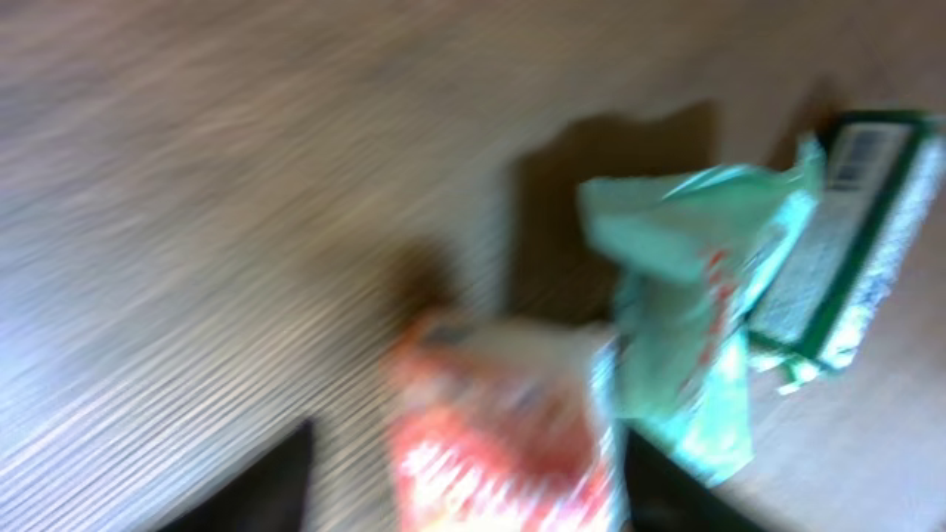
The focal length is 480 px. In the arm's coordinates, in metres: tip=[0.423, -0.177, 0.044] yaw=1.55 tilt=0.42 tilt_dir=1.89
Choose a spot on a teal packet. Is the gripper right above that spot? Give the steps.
Teal packet: pixel (698, 231)
Where the gripper would land: (436, 391)
Gap right in the image ≈ 0.081 m
Gap up in the image ≈ 0.030 m
Image right, in the arm's axes = (cos(yaw), sin(yaw)) = (cos(1.55), sin(1.55)) = (0.021, 1.000)
Image up, in the arm's axes = (-sin(yaw), cos(yaw)) = (-1.000, 0.021)
Move = gap right × image right + gap up × image up = 0.081 × (0.021, 1.000) + 0.030 × (-1.000, 0.021) = (-0.028, 0.082) m
Goal = tip + move = (0.423, -0.177) + (-0.028, 0.082) = (0.395, -0.095) m
Distance to move = √((-0.028)² + 0.082²) = 0.087 m
Lined up (within 0.02 m)? 0.087 ≥ 0.02, so no
